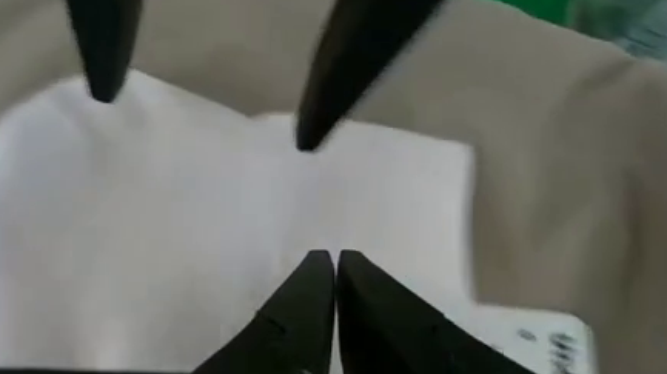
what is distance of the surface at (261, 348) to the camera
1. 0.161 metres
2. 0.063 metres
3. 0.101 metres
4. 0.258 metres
2
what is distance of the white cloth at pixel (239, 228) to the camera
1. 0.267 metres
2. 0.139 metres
2
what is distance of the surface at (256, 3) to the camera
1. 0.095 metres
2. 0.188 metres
2
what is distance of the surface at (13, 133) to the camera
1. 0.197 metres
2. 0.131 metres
2
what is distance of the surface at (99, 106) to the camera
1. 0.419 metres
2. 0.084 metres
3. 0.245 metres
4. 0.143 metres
4
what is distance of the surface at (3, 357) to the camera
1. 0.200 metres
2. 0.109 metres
2
